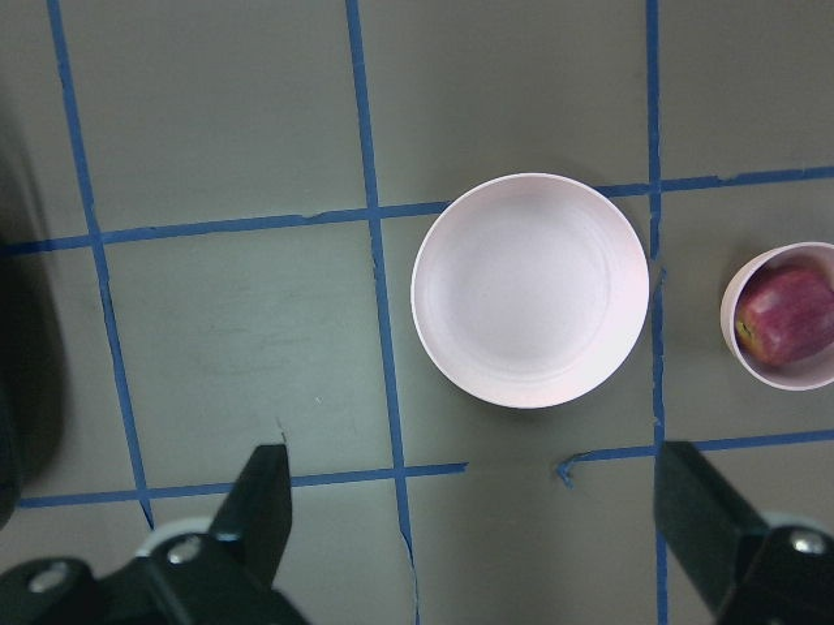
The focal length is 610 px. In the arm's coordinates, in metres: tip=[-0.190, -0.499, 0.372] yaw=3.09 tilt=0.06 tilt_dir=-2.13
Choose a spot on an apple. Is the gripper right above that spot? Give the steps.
Apple: at (785, 318)
Where the gripper would land: (439, 290)
Error right in the picture ≈ 0.265 m
Error up in the picture ≈ -0.020 m
Picture right, in the arm's axes = (cos(yaw), sin(yaw)) = (cos(3.09), sin(3.09)) = (-0.999, 0.052)
Picture up, in the arm's axes = (-sin(yaw), cos(yaw)) = (-0.052, -0.999)
Move = error right × picture right + error up × picture up = 0.265 × (-0.999, 0.052) + (-0.020) × (-0.052, -0.999) = (-0.264, 0.034) m
New position = tip + move = (-0.190, -0.499) + (-0.264, 0.034) = (-0.454, -0.465) m
Length of the move = √((-0.264)² + 0.034²) = 0.266 m
Lined up (within 0.02 m)? 0.266 ≥ 0.02, so no
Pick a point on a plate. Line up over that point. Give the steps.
Plate: at (532, 288)
Where the gripper would land: (439, 290)
Error right in the picture ≈ 0.080 m
Error up in the picture ≈ -0.001 m
Picture right, in the arm's axes = (cos(yaw), sin(yaw)) = (cos(3.09), sin(3.09)) = (-0.999, 0.052)
Picture up, in the arm's axes = (-sin(yaw), cos(yaw)) = (-0.052, -0.999)
Move = error right × picture right + error up × picture up = 0.080 × (-0.999, 0.052) + (-0.001) × (-0.052, -0.999) = (-0.080, 0.005) m
New position = tip + move = (-0.190, -0.499) + (-0.080, 0.005) = (-0.270, -0.494) m
Length of the move = √((-0.080)² + 0.005²) = 0.080 m
Lined up before moving (within 0.02 m)? 0.080 ≥ 0.02, so no
